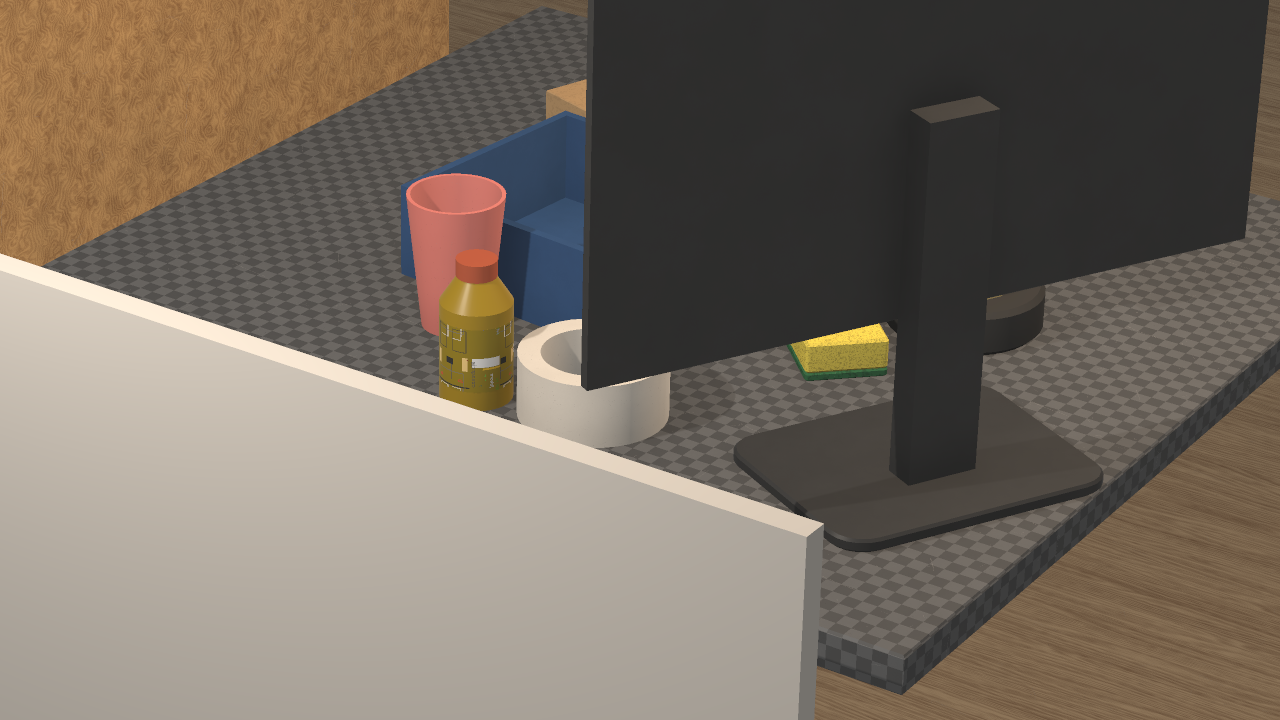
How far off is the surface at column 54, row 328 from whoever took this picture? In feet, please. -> 8.5 feet
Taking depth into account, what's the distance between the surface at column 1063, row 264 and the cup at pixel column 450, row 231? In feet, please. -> 1.5 feet
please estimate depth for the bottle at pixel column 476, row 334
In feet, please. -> 9.0 feet
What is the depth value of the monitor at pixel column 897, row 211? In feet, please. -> 8.5 feet
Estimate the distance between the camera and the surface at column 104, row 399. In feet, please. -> 8.5 feet
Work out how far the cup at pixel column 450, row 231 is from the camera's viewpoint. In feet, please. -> 9.3 feet
